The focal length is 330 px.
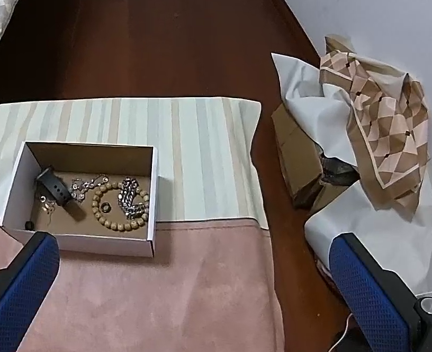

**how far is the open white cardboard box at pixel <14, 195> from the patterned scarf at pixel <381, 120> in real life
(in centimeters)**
~79.0 centimeters.

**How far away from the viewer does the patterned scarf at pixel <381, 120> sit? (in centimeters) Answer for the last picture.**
~74.1 centimeters.

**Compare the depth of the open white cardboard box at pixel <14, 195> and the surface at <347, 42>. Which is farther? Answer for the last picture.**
The surface at <347, 42>.

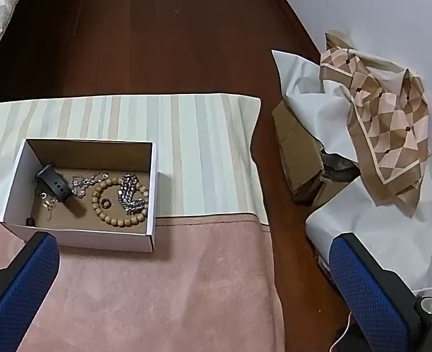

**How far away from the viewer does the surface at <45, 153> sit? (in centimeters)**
~40.2 centimeters.

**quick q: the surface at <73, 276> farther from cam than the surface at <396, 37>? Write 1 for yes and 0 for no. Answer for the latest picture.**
0

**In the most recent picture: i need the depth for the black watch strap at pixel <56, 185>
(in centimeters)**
~36.7 centimeters.

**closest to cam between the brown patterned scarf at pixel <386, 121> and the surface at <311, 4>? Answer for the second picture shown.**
The brown patterned scarf at pixel <386, 121>.

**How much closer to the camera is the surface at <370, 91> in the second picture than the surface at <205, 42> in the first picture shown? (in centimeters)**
45.9 centimeters.

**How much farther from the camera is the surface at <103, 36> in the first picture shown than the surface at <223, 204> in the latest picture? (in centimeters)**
79.3 centimeters.

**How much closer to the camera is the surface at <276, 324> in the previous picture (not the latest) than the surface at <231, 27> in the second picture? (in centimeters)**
96.7 centimeters.

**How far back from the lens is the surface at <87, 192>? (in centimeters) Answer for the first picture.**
~42.3 centimeters.

